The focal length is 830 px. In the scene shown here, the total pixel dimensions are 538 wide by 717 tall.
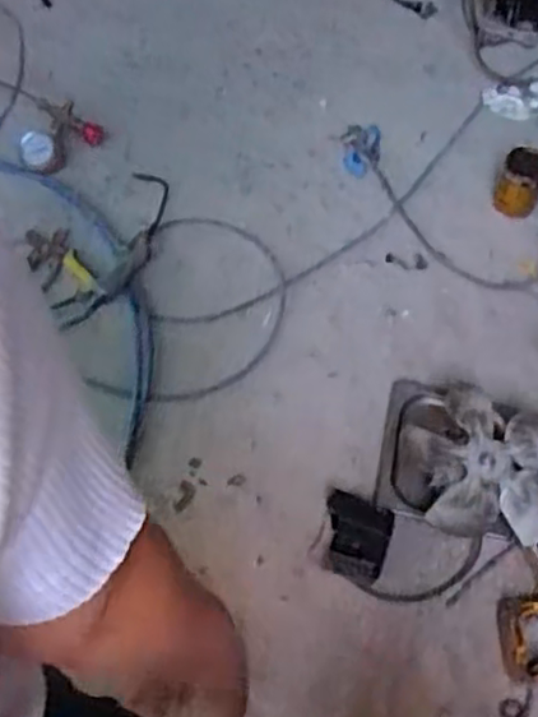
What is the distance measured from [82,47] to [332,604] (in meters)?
1.064

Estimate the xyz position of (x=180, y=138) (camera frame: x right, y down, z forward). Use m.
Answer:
(-0.162, -0.402, 1.489)

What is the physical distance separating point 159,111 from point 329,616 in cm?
95.3

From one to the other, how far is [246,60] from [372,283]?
0.592 metres

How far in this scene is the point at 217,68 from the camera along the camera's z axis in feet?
4.841

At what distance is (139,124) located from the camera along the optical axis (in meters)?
1.507

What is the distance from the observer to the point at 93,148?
126.4 cm

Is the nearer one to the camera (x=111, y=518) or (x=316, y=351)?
(x=111, y=518)

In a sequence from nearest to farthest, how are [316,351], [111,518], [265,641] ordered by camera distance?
1. [111,518]
2. [265,641]
3. [316,351]

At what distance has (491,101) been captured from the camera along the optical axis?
1344 millimetres

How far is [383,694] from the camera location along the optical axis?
868 mm

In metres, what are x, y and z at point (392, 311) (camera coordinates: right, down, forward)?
(0.163, -0.062, 1.086)

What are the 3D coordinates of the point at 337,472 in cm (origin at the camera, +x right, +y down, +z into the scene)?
(8.0, 13.1, 97.3)

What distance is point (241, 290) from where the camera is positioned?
3.682 ft

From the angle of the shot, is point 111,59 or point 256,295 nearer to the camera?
point 256,295

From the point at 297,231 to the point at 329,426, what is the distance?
32.2 cm

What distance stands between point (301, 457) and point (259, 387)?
0.104m

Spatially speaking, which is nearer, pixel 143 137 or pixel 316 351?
pixel 316 351

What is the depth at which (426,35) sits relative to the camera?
153.6 cm

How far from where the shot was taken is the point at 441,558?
915mm

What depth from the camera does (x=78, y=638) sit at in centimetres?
42.5

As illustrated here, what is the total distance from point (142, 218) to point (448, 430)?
551 mm

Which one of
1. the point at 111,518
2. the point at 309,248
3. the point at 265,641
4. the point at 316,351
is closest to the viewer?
the point at 111,518
